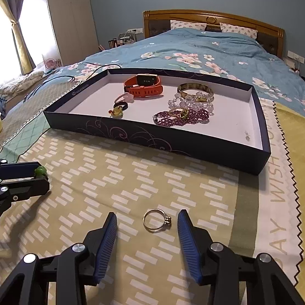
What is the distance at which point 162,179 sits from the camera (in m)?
0.153

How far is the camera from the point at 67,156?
186mm

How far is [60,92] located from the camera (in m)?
0.367

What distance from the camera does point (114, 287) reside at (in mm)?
86

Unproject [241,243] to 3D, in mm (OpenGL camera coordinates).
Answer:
(70, -66, -103)

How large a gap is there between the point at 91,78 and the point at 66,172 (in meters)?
0.223

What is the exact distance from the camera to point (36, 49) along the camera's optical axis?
5.738 feet

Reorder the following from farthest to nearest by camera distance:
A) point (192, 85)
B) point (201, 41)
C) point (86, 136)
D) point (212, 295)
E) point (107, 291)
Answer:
point (201, 41) > point (192, 85) > point (86, 136) > point (107, 291) > point (212, 295)

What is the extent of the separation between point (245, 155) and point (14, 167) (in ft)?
0.776

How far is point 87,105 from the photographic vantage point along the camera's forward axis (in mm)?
278

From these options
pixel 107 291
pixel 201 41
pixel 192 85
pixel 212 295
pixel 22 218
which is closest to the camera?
pixel 212 295

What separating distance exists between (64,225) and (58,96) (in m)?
0.337

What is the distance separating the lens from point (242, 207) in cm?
12.5

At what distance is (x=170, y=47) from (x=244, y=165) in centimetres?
95.8

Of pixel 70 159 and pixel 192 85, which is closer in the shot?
pixel 70 159

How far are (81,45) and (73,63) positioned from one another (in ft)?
1.105

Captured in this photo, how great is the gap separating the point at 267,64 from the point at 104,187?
4.587 ft

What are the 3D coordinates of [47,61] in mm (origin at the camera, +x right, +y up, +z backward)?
(-1560, 1451, -1947)

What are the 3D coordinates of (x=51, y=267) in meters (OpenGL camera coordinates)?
(-0.048, -0.053, -0.055)

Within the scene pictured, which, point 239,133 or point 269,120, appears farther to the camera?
point 269,120

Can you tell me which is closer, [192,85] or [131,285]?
[131,285]

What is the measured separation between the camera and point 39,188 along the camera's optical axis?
0.450 ft

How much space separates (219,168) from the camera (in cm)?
15.8
